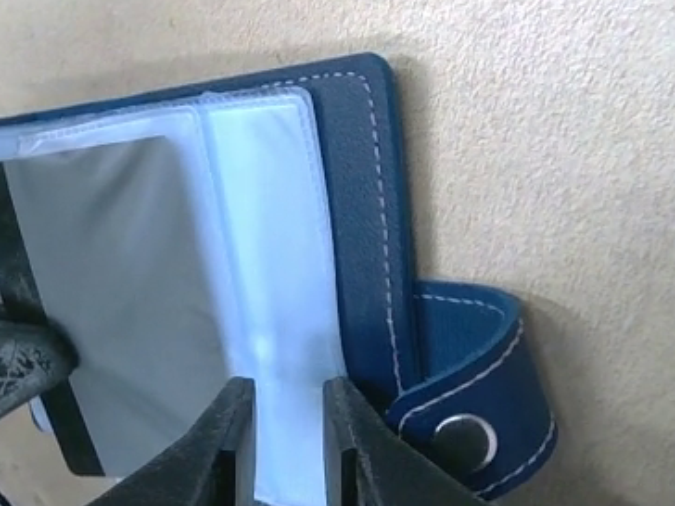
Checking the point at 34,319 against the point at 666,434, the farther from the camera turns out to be the point at 34,319.
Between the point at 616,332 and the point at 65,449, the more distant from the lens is the point at 65,449.
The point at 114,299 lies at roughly 6.6 in from the camera.
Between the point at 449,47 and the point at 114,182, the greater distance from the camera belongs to the point at 114,182.
